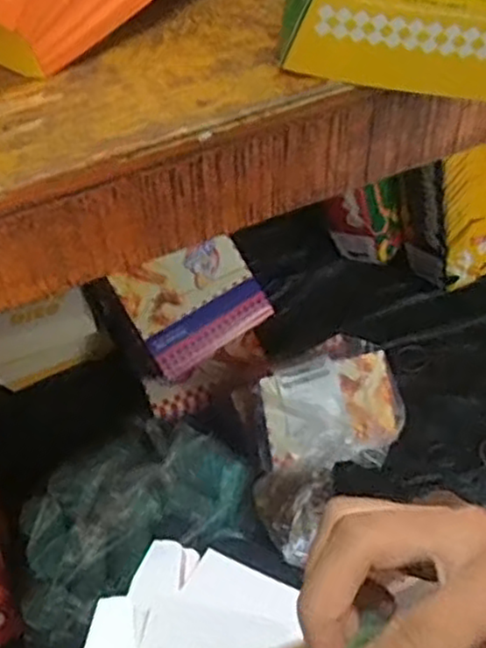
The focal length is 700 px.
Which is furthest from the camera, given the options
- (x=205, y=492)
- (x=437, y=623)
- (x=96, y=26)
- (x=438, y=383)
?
(x=438, y=383)

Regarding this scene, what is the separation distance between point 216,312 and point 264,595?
48.1 cm

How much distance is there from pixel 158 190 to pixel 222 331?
2.159 ft

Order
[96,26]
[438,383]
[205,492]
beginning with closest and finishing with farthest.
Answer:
[96,26] → [205,492] → [438,383]

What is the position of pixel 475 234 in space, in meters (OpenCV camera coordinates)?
(0.344, -0.139, 1.058)

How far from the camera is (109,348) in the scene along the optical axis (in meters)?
1.06

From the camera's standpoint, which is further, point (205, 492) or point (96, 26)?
point (205, 492)

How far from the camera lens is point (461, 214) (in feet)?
3.41

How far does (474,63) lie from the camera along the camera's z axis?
283 millimetres

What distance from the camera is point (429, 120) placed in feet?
1.10

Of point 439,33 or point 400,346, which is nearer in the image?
point 439,33

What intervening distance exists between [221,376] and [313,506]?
21.3 cm

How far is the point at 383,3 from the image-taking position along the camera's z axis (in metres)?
0.27

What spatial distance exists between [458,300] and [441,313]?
1.40 inches

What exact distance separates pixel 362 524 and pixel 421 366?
84.4cm

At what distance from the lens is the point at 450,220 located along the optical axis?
105.2cm

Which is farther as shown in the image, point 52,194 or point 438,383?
point 438,383

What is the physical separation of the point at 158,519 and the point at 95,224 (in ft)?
2.08

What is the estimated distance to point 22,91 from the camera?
304 mm

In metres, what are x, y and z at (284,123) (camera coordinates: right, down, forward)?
(0.018, -0.088, 0.296)

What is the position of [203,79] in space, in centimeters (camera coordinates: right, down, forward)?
(-1.8, -11.2, 30.3)

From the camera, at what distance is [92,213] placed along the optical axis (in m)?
0.29

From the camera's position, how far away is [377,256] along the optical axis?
1157 millimetres
